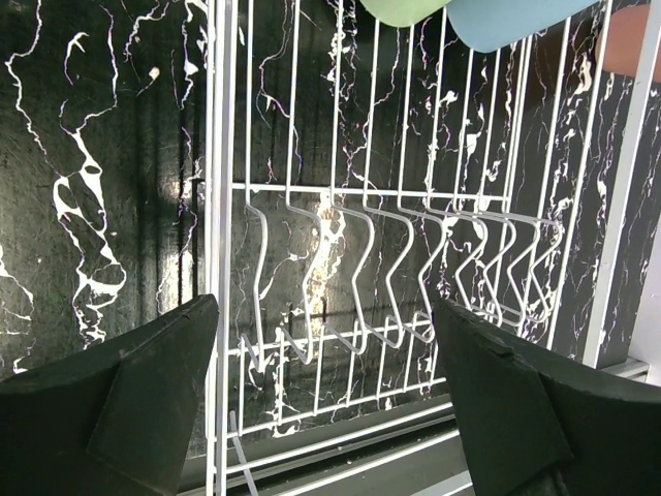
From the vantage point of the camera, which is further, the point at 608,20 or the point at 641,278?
the point at 641,278

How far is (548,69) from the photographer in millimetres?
405

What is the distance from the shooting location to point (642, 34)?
1.280ft

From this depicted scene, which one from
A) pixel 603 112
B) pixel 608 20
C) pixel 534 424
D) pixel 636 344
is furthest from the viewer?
pixel 636 344

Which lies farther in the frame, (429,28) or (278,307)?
(429,28)

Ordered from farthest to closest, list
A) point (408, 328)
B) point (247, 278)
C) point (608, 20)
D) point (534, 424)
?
point (608, 20), point (408, 328), point (247, 278), point (534, 424)

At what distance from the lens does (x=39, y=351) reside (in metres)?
0.228

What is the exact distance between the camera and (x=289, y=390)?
319 millimetres

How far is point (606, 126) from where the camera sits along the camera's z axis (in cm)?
47.6

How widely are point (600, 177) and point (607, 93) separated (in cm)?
9.7

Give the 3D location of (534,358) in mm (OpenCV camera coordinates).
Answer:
(44, 23, 87)

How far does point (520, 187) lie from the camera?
415 millimetres

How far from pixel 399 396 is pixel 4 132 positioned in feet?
1.158

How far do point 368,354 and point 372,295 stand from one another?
0.055 m

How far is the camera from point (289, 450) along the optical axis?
330 millimetres

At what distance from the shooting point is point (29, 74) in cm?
20.3

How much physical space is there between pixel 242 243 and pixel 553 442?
233mm

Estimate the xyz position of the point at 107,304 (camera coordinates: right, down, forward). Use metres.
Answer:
(-0.135, 0.032, 0.241)

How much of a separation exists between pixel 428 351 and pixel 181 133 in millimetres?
291

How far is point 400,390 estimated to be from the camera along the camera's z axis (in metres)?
0.363

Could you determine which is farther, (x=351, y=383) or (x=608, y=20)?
(x=608, y=20)

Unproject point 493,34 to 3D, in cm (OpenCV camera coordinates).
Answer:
(11.8, -15.9, 29.2)

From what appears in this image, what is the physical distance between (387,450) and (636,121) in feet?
1.138
